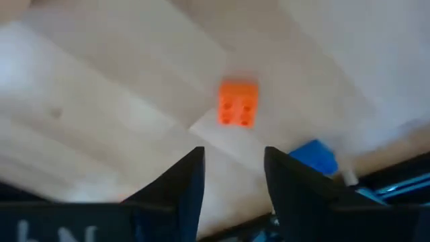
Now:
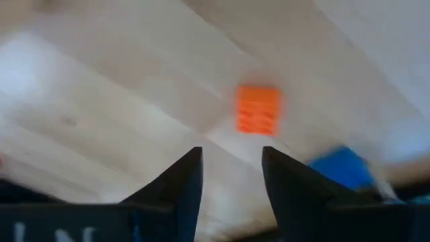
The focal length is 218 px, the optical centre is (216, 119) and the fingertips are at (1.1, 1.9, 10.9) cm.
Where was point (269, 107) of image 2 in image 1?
[248, 101]
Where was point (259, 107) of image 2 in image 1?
[238, 102]
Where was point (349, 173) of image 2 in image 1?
[319, 162]
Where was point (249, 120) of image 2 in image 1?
[230, 114]
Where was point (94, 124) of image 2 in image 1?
[80, 116]
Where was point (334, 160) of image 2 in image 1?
[307, 151]
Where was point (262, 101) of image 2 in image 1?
[241, 95]
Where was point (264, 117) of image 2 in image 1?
[243, 110]
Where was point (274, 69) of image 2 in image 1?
[251, 67]
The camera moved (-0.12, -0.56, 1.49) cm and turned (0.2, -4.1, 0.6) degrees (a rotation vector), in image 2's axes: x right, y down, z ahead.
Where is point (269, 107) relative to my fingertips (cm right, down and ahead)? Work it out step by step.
Same point in image 1: (248, 101)
Lens distortion: small
With the camera's turn undone = (248, 101) rotated by (-0.2, 4.1, -0.6) degrees = (264, 101)
Disparity in y = 101 − 107 = -6 px, too small to triangulate
Depth ≈ 15.8 cm
Right of the camera = (x − centre x) × depth ÷ focal length = (269 − 216) × 15.8 ÷ 218 = 3.8 cm
Down from the camera = (y − centre y) × depth ÷ focal length = (107 − 119) × 15.8 ÷ 218 = -0.9 cm
From the fingertips = (right, down, depth) − fingertips = (3.8, -0.9, 15.8) − (1.1, 1.9, 10.9) = (2.7, -2.8, 4.9) cm
Is that point where the fingertips would close? no
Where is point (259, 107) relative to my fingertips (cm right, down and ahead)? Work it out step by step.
Same point in image 1: (238, 102)
Lens distortion: small
With the camera's turn undone = (238, 102) rotated by (-0.2, 4.1, -0.6) degrees = (254, 102)
Disparity in x = 254 − 259 = -5 px, too small to triangulate
Depth ≈ 15.9 cm
Right of the camera = (x − centre x) × depth ÷ focal length = (259 − 216) × 15.9 ÷ 218 = 3.1 cm
Down from the camera = (y − centre y) × depth ÷ focal length = (107 − 119) × 15.9 ÷ 218 = -0.9 cm
From the fingertips = (right, down, depth) − fingertips = (3.1, -0.9, 15.9) − (1.1, 1.9, 10.9) = (2.0, -2.8, 5.0) cm
Is that point where the fingertips would close? no
